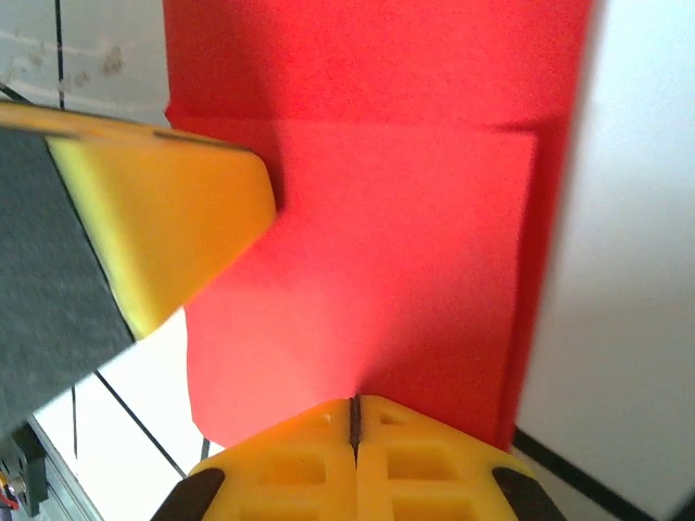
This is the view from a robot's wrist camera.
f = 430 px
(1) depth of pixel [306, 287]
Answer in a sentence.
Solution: It's 3.8 in away.
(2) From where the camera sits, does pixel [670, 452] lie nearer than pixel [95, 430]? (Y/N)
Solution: Y.
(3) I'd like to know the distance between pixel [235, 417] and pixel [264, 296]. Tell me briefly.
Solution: ~1.8 in
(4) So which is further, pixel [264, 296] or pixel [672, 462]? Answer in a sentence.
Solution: Pixel [264, 296] is further away.
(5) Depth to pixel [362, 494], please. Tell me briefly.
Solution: Roughly 2.3 in.
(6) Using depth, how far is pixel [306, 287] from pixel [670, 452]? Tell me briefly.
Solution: 2.7 in or so.
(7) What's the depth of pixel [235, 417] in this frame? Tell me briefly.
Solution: Close to 5.0 in.
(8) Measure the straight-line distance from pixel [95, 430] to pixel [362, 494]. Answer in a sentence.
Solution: They're about 7.9 in apart.
